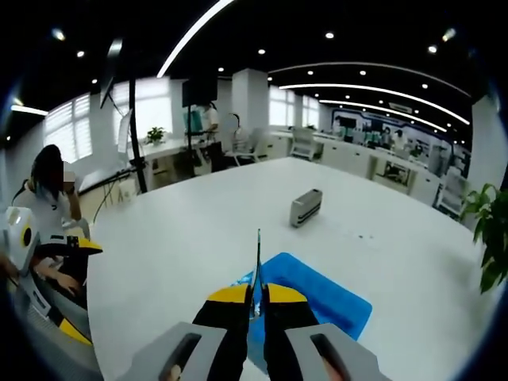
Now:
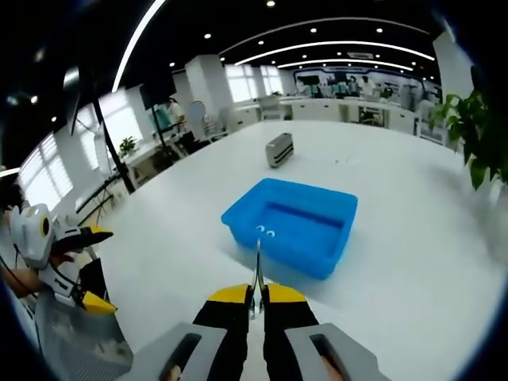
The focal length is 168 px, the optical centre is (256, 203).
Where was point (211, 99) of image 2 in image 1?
[248, 116]
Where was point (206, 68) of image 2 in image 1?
[252, 83]
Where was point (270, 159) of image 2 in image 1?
[293, 218]
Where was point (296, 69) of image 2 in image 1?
[336, 107]
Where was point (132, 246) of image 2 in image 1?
[123, 262]
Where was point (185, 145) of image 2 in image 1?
[210, 153]
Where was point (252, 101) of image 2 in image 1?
[287, 128]
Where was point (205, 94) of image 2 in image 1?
[244, 109]
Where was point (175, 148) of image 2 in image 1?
[200, 154]
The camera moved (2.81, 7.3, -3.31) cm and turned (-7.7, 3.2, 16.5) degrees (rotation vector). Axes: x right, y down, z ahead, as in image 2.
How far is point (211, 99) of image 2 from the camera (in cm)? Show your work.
In image 1: (248, 116)
Lens distortion: too large to triangulate
Estimated depth ≈ 339.1 cm
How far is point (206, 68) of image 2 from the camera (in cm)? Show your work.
In image 1: (252, 83)
Lens distortion: too large to triangulate
Estimated depth ≈ 292.1 cm
